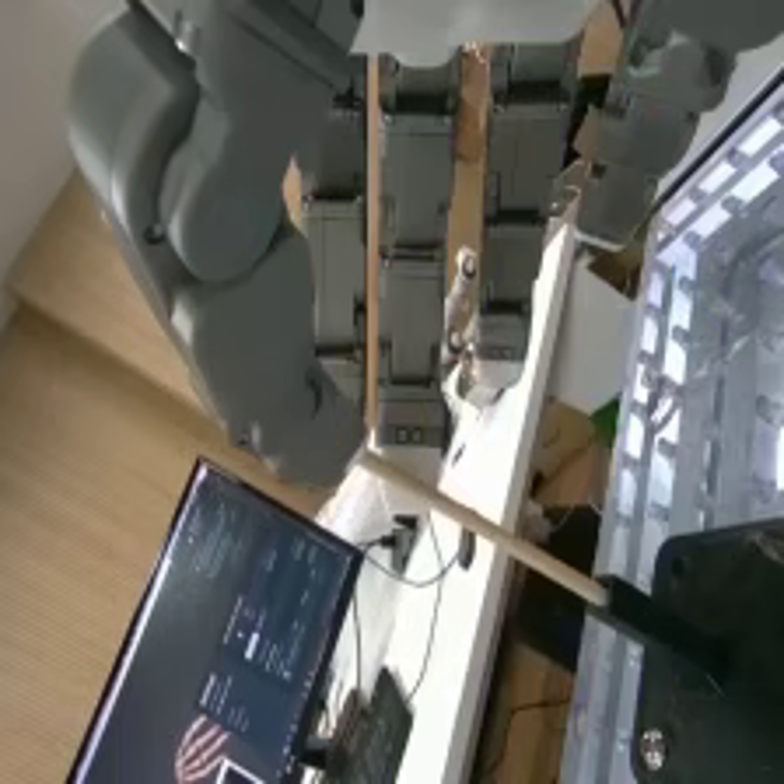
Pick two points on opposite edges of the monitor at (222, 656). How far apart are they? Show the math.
Actual size ≈ 33.1 cm
Opposite edges: (133, 620), (321, 696)
Apparent size = √((321 − 133)² + (696 − 620)²) = 203 px
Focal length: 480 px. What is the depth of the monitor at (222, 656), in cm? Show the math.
Distance from the camera = focal length × actual size ÷ apparent size = 480 × 33.1 ÷ 203 = 78.3 cm
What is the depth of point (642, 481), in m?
0.243
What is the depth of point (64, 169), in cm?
243.2
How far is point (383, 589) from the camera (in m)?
0.972
